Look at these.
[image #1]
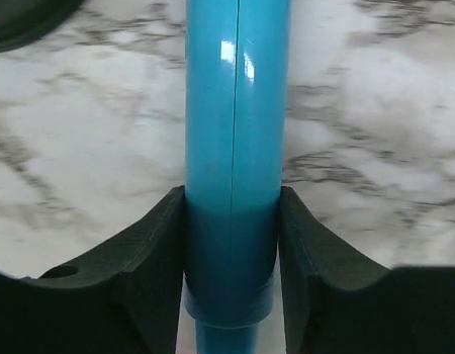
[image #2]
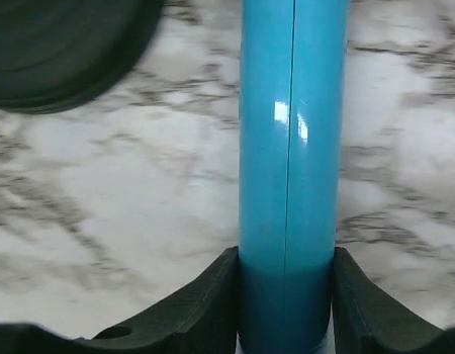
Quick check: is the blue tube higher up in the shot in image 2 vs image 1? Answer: no
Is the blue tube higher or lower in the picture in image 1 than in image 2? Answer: higher
